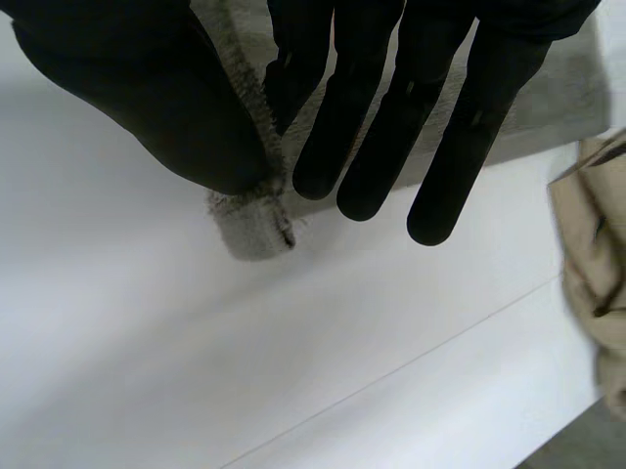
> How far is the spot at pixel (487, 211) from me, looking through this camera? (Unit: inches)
From the look of it, the spot at pixel (487, 211) is 10.4 in from the camera.
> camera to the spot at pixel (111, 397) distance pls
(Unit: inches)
The camera sees the spot at pixel (111, 397) at a depth of 7.7 in.
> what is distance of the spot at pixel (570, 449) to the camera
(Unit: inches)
In this image, the depth of the spot at pixel (570, 449) is roughly 37.7 in.
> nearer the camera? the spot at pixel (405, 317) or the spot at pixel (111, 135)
Looking at the spot at pixel (405, 317) and the spot at pixel (111, 135), what sits nearer the lens is the spot at pixel (111, 135).
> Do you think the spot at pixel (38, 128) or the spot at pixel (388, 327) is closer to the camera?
Of the spot at pixel (388, 327) and the spot at pixel (38, 128), the one nearer the lens is the spot at pixel (38, 128).
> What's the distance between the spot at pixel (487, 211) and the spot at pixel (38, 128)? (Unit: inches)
Straight-line distance, the spot at pixel (487, 211) to the spot at pixel (38, 128): 10.5 in.
